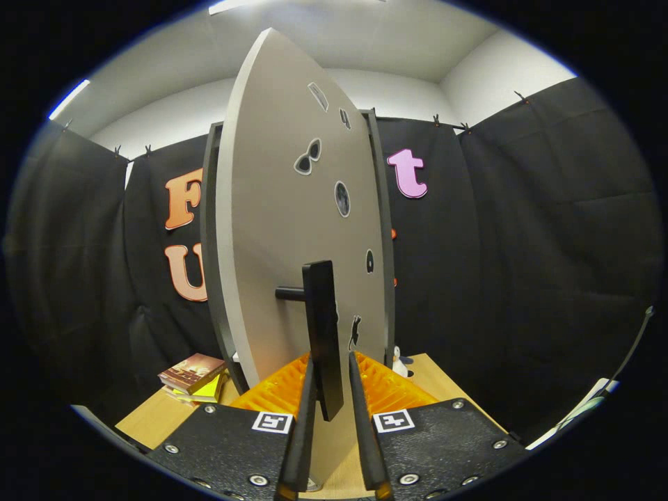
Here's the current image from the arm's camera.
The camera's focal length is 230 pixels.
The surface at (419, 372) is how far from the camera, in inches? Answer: 27.8 inches, roughly.
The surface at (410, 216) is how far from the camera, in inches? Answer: 38.2 inches, roughly.
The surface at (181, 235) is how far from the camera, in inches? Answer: 33.6 inches, roughly.
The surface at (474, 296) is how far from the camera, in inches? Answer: 38.6 inches, roughly.
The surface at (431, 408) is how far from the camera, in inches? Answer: 2.4 inches, roughly.
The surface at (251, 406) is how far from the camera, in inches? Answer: 2.9 inches, roughly.
